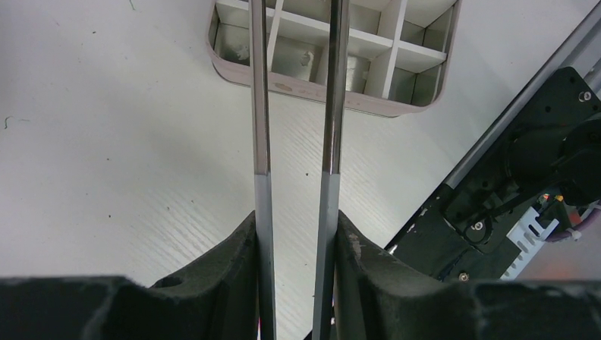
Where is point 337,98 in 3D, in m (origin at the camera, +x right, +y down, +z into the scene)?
(0.013, -0.025, 0.116)

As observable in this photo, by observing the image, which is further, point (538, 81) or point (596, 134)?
point (538, 81)

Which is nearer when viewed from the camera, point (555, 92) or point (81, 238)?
point (81, 238)

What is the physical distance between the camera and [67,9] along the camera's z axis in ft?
0.84

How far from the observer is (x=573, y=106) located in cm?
32.8

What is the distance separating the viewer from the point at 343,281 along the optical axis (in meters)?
0.11

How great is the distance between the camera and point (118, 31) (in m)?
0.26

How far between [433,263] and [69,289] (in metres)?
0.33

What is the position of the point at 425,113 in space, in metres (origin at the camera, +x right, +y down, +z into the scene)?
(0.119, -0.054, 0.313)

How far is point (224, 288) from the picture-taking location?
2.81 inches

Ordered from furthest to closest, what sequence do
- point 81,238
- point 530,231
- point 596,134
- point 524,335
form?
point 530,231, point 81,238, point 596,134, point 524,335

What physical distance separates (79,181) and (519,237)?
416 millimetres

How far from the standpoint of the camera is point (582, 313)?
3.2cm

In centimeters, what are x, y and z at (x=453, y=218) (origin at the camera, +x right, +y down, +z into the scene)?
(14.7, 4.6, 31.2)

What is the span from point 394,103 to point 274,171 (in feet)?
0.38

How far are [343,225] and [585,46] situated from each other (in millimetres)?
382

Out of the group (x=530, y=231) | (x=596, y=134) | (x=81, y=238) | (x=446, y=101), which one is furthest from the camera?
(x=530, y=231)

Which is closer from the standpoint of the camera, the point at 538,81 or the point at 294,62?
the point at 294,62

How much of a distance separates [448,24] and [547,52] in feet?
0.49

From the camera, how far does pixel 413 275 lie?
78mm

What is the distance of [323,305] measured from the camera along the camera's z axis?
0.11 meters

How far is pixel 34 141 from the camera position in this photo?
0.845 ft

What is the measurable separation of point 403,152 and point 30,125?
31.4cm
